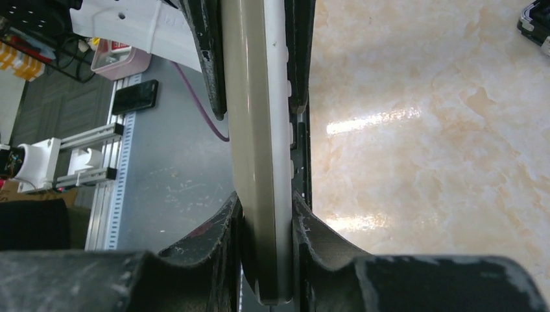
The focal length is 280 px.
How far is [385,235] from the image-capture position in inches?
15.27

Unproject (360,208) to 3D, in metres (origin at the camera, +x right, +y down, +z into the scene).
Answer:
(0.126, 0.074, 0.413)

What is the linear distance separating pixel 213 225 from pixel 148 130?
0.674 m

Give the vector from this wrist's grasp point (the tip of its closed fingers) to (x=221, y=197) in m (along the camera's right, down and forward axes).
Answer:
(-0.098, 0.055, 0.384)

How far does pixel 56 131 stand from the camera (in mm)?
2830

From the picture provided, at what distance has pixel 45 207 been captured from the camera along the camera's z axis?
84.6 cm

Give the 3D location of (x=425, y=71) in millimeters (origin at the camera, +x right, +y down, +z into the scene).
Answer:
(223, -129, 414)

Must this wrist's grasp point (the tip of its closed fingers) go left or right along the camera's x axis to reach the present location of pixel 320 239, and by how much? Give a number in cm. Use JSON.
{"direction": "right", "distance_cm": 1.8}

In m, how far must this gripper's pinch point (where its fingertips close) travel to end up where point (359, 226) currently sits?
0.298

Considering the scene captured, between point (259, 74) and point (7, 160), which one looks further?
point (7, 160)

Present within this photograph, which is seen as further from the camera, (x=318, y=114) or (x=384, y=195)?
(x=318, y=114)

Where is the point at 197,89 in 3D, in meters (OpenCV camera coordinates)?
(-0.177, -0.155, 0.637)

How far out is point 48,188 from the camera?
792 mm

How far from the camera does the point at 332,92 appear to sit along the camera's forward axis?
0.481m

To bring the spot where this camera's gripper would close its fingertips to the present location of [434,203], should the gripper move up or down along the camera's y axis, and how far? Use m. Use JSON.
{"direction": "down", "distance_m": 0.040}

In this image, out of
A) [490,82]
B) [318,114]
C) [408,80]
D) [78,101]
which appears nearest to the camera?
[490,82]

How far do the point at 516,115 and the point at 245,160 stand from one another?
404 millimetres

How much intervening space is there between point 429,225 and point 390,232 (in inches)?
1.96

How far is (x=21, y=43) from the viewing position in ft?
10.522

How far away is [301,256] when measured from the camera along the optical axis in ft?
0.293

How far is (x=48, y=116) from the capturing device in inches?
118.40

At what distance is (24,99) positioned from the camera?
348.9 centimetres

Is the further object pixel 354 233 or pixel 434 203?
pixel 354 233

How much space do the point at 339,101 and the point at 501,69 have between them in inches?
8.64

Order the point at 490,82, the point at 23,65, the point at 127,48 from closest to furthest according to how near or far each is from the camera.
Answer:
the point at 490,82
the point at 127,48
the point at 23,65

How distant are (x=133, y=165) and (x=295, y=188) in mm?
442

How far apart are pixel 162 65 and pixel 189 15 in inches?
28.60
